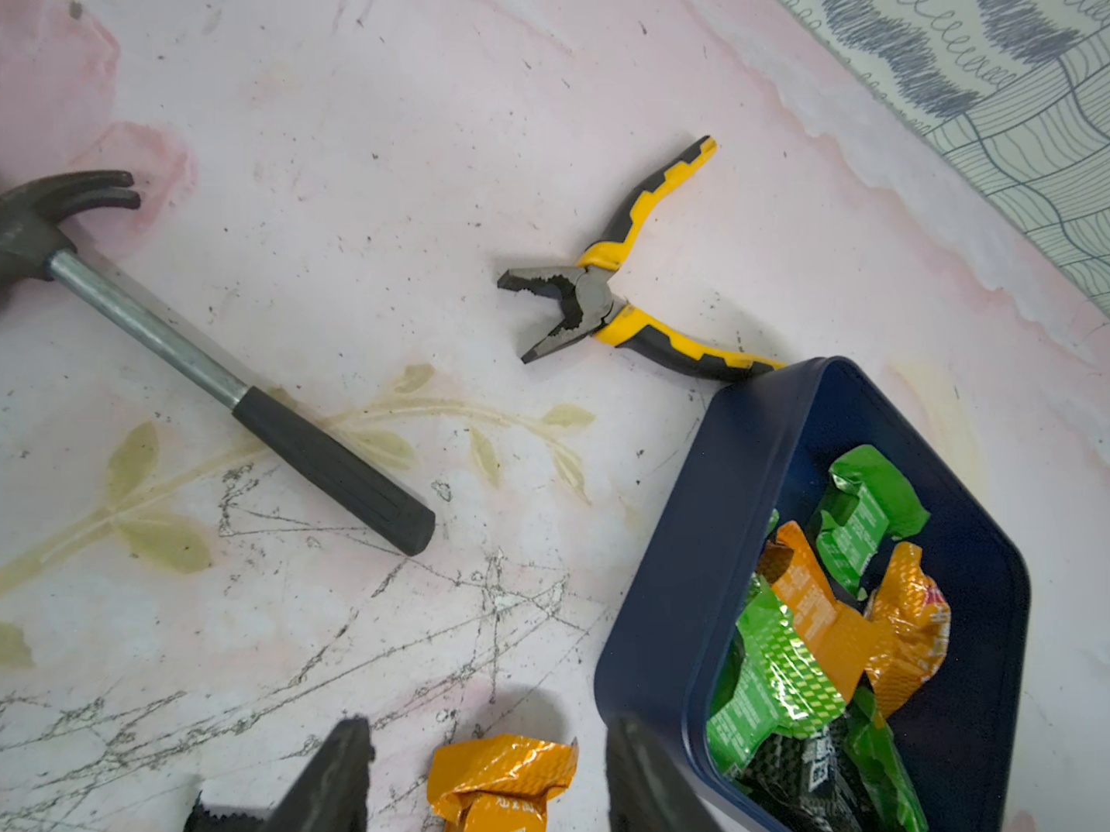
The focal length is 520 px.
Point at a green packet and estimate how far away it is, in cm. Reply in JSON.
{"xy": [868, 508], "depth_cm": 29.0}
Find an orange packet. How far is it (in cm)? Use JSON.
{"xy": [904, 608], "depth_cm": 29.0}
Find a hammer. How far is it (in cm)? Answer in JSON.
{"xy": [15, 243], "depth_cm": 15.4}
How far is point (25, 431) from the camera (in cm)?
16.1
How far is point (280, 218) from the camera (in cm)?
20.2
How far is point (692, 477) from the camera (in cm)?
25.6
